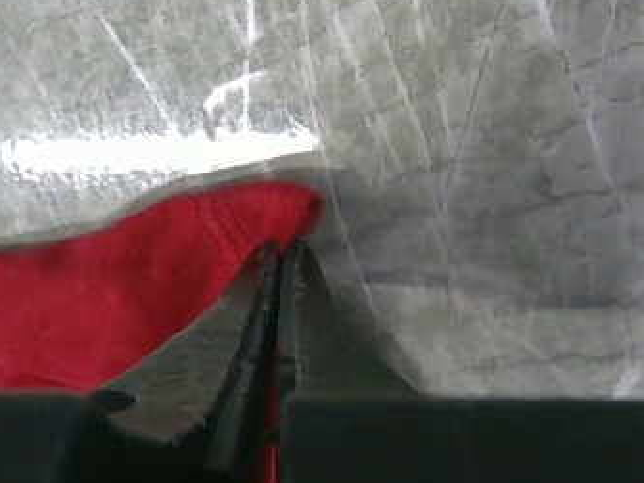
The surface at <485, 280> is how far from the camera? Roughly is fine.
146 mm

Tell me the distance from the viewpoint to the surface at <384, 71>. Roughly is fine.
129 mm

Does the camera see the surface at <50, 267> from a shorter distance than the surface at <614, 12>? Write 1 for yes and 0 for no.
0

